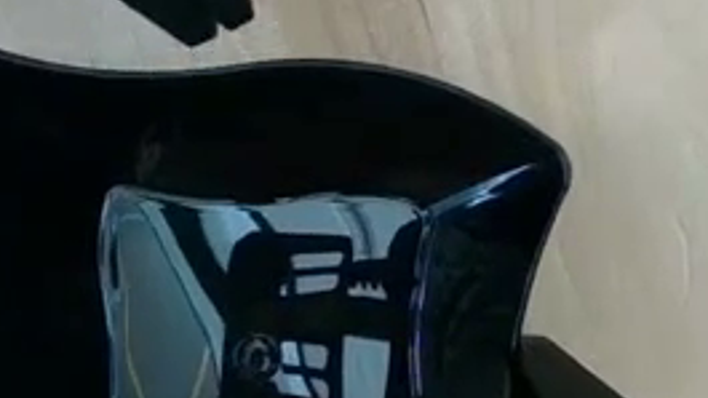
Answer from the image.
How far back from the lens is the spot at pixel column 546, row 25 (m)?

around 0.134 meters

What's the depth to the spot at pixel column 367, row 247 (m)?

around 0.124 meters

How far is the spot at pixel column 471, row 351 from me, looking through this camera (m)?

around 0.098 meters

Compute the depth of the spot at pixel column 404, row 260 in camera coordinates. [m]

around 0.123 meters

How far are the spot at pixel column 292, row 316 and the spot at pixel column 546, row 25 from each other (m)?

around 0.059 meters

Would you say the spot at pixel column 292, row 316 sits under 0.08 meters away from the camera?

no

